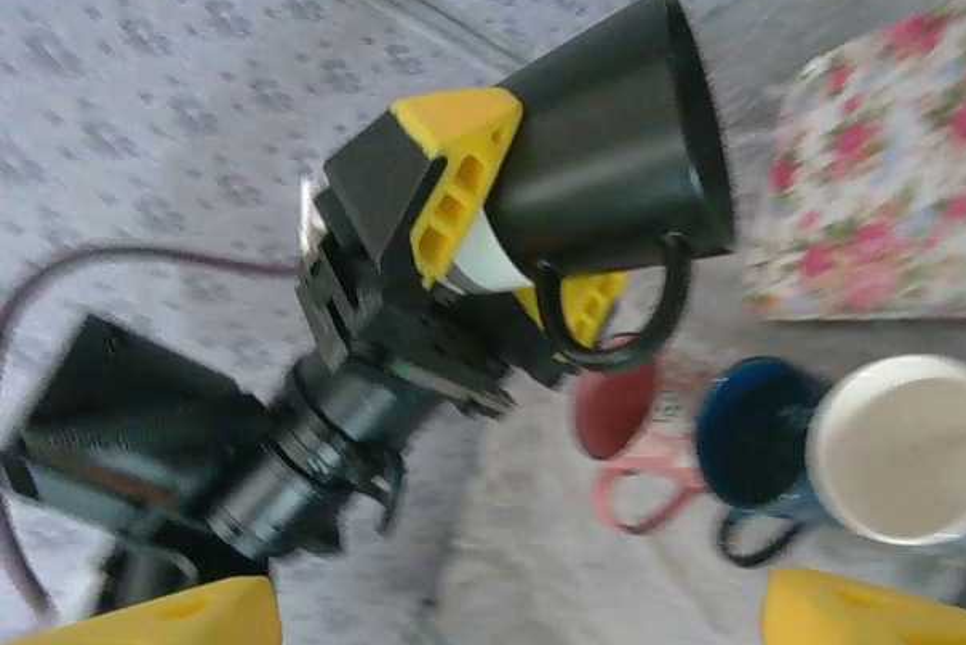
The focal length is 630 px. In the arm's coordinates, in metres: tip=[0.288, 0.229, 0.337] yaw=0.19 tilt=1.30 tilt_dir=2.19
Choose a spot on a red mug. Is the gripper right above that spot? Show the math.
Red mug: pixel (616, 405)
Spot straight below the gripper: right of the image
Gap right in the image ≈ -0.202 m
Gap up in the image ≈ 0.216 m
Image right, in the arm's axes = (cos(yaw), sin(yaw)) = (cos(0.19), sin(0.19)) = (0.982, 0.189)
Image up, in the arm's axes = (-sin(yaw), cos(yaw)) = (-0.189, 0.982)
Move = gap right · image right + gap up · image up = -0.202 · (0.982, 0.189) + 0.216 · (-0.189, 0.982) = (-0.239, 0.174) m
Target = tip + move = (0.288, 0.229) + (-0.239, 0.174) = (0.049, 0.403) m
Distance to move = √((-0.239)² + 0.174²) = 0.296 m
Lined up (within 0.02 m)? 0.296 ≥ 0.02, so no
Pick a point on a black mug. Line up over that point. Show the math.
Black mug: pixel (600, 141)
Spot straight below the gripper: right of the image
Gap right in the image ≈ 0.003 m
Gap up in the image ≈ 0.135 m
Image right, in the arm's axes = (cos(yaw), sin(yaw)) = (cos(0.19), sin(0.19)) = (0.982, 0.189)
Image up, in the arm's axes = (-sin(yaw), cos(yaw)) = (-0.189, 0.982)
Move = gap right · image right + gap up · image up = 0.003 · (0.982, 0.189) + 0.135 · (-0.189, 0.982) = (-0.023, 0.133) m
Target = tip + move = (0.288, 0.229) + (-0.023, 0.133) = (0.265, 0.362) m
Distance to move = √((-0.023)² + 0.133²) = 0.135 m
Lined up already (within 0.02 m)? 0.135 ≥ 0.02, so no
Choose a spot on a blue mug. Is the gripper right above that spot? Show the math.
Blue mug: pixel (752, 437)
Spot straight below the gripper: right of the image
Gap right in the image ≈ -0.134 m
Gap up in the image ≈ 0.172 m
Image right, in the arm's axes = (cos(yaw), sin(yaw)) = (cos(0.19), sin(0.19)) = (0.982, 0.189)
Image up, in the arm's axes = (-sin(yaw), cos(yaw)) = (-0.189, 0.982)
Move = gap right · image right + gap up · image up = -0.134 · (0.982, 0.189) + 0.172 · (-0.189, 0.982) = (-0.164, 0.144) m
Target = tip + move = (0.288, 0.229) + (-0.164, 0.144) = (0.124, 0.373) m
Distance to move = √((-0.164)² + 0.144²) = 0.218 m
Lined up (within 0.02 m)? 0.218 ≥ 0.02, so no
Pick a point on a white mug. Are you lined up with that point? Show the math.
White mug: pixel (904, 445)
Spot straight below the gripper: right of the image
Gap right in the image ≈ -0.037 m
Gap up in the image ≈ 0.113 m
Image right, in the arm's axes = (cos(yaw), sin(yaw)) = (cos(0.19), sin(0.19)) = (0.982, 0.189)
Image up, in the arm's axes = (-sin(yaw), cos(yaw)) = (-0.189, 0.982)
Move = gap right · image right + gap up · image up = -0.037 · (0.982, 0.189) + 0.113 · (-0.189, 0.982) = (-0.058, 0.104) m
Target = tip + move = (0.288, 0.229) + (-0.058, 0.104) = (0.230, 0.333) m
Distance to move = √((-0.058)² + 0.104²) = 0.119 m
Lined up (within 0.02 m)? 0.119 ≥ 0.02, so no
